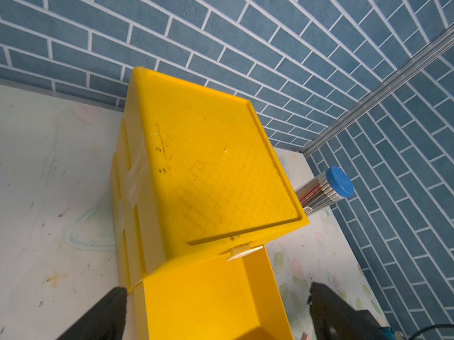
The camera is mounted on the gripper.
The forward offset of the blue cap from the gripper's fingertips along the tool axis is 29.6 cm.
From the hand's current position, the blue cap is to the right.
